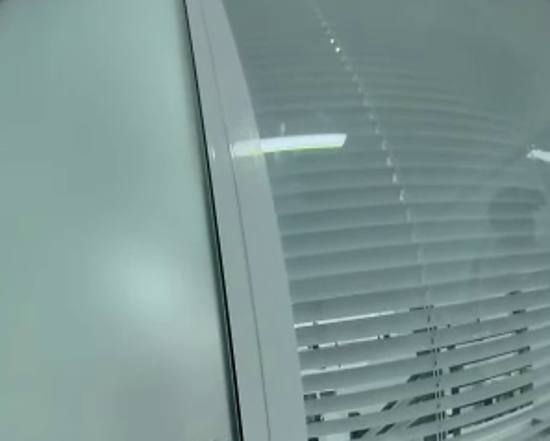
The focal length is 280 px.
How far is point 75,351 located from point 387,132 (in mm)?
439

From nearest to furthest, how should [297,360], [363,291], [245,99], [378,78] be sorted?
[297,360]
[363,291]
[245,99]
[378,78]

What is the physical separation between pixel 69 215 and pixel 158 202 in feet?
0.385

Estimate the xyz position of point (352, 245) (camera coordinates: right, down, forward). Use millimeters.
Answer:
(77, 23, 282)

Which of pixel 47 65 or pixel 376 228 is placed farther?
pixel 47 65

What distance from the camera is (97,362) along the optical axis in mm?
229

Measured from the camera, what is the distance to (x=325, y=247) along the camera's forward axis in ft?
0.911

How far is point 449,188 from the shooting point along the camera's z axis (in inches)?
12.87

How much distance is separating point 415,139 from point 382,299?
203 mm

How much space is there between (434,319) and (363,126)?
225mm

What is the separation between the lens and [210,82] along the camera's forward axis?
33.8cm

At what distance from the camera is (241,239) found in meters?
0.257

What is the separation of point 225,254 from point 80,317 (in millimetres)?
179

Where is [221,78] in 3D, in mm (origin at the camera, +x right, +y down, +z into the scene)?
(-59, -175, 341)

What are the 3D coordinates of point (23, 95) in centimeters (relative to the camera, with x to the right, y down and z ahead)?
(-41.4, -25.4, 37.8)

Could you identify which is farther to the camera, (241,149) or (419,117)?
(419,117)

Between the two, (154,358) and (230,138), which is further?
(230,138)

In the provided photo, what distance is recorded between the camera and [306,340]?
0.239 meters

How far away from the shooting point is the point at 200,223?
0.300 meters

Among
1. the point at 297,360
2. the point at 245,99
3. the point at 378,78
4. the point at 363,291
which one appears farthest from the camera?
the point at 378,78

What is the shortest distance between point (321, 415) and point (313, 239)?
0.165m

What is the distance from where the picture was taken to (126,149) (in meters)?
0.333

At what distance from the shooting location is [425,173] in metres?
0.330
